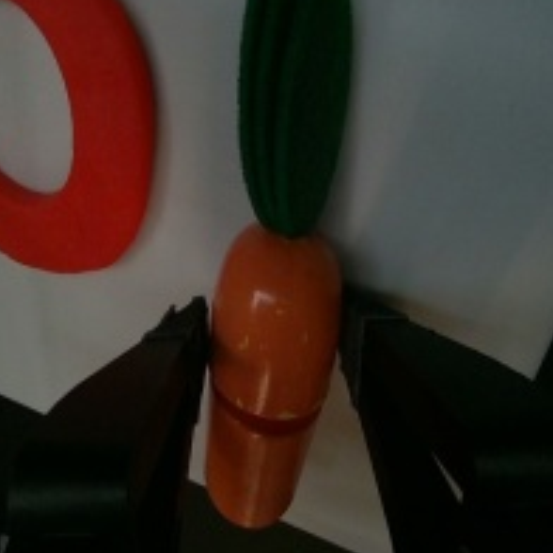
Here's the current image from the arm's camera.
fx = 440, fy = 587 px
Between the white mat at <481, 102> and the point at <455, 354>, how far is it? Use a full sentence. The real-world distance between the point at <455, 354> and the white mat at <481, 102> is approximately 5.2 cm.
How far are the carrot at <277, 368> and the point at <548, 117> from each other? Use a full sentence. The distance of the carrot at <277, 368> from the point at <548, 117> is about 8.4 cm.
Need the farther of the carrot at <277, 368> and the point at <77, 207> from the camera. Use a full sentence. In terms of distance to the camera, between the carrot at <277, 368> and the point at <77, 207> the larger belongs to the point at <77, 207>.
is the camera less than 19 cm away from the white mat at <481, 102>
Yes or no? Yes
Could you figure out which of the point at <359, 66> and the point at <18, 531> is farther away? Use a full sentence. In terms of distance to the camera, between the point at <359, 66> and the point at <18, 531> the larger belongs to the point at <359, 66>.
